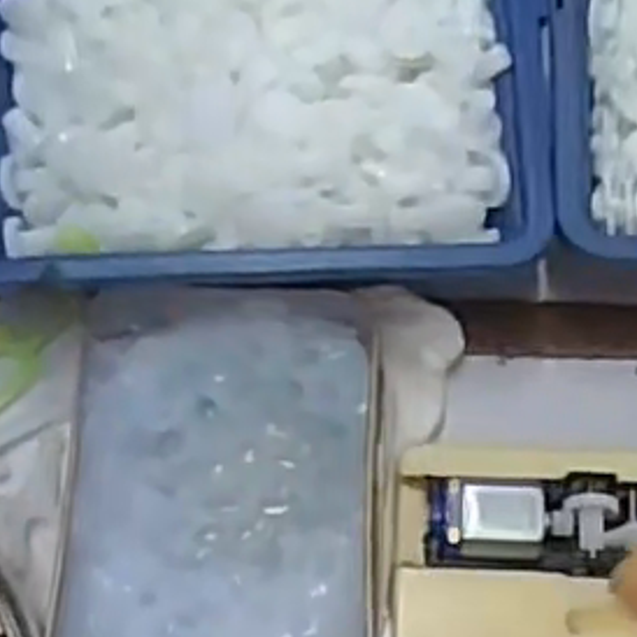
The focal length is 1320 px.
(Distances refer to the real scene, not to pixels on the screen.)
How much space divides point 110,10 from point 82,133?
3.2 cm

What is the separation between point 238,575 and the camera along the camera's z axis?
31.9 cm

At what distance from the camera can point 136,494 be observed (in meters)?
0.32

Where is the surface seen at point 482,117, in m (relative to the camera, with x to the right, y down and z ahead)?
(0.040, -0.049, 0.326)

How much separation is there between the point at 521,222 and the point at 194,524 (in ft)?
0.37

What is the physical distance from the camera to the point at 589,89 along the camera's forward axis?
33.0 cm

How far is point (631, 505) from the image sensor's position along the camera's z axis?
0.32 metres

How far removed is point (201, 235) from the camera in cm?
32.0

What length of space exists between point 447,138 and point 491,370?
7.2 centimetres

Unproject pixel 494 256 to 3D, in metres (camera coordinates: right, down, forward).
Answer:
(0.043, -0.015, 0.323)

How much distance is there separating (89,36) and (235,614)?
0.14 m

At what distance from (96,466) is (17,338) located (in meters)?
0.06

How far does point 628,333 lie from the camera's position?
1.176ft

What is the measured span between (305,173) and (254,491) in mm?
84

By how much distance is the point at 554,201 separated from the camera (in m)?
0.32

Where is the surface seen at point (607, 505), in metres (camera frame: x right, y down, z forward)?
(0.071, 0.046, 0.316)

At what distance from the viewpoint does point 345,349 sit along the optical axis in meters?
0.34

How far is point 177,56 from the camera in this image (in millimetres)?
328
